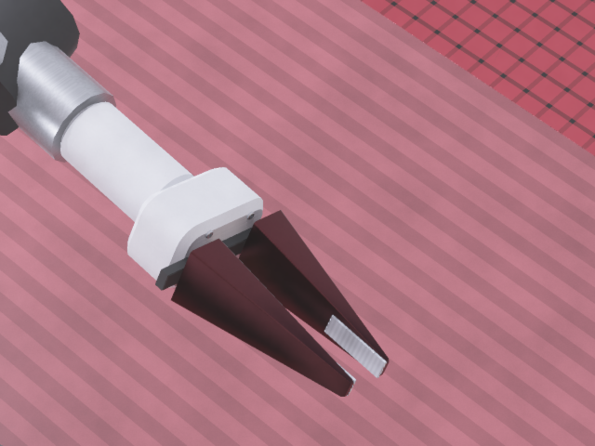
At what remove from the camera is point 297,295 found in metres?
1.065

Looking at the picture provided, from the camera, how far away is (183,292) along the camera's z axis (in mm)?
1045

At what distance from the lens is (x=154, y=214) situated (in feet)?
3.432

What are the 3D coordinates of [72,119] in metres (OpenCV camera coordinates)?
(-0.124, -0.057, 1.094)

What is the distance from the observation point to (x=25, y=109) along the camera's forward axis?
110.0 centimetres

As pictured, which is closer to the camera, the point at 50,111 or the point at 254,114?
the point at 50,111

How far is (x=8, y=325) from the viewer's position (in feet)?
4.529

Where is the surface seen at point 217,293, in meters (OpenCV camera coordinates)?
(-0.042, 0.037, 1.034)

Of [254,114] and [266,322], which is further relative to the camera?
[254,114]

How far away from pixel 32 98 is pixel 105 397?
311 millimetres

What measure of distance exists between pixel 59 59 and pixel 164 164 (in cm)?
9.2

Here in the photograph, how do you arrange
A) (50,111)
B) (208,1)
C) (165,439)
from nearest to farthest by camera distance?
(50,111) → (165,439) → (208,1)

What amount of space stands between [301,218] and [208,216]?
15.46 inches

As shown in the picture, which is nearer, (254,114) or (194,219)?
(194,219)

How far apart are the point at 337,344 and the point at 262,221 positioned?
0.078m

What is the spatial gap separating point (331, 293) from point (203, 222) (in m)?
0.078

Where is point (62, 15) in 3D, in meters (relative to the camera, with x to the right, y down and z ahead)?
(-0.134, -0.118, 1.131)

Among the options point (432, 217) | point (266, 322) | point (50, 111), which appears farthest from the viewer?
point (432, 217)

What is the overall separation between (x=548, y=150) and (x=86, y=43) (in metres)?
0.366

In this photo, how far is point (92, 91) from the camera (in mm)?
1098

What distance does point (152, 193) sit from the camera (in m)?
1.067

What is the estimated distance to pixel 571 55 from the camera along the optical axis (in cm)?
277.0

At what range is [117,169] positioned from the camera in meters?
1.077
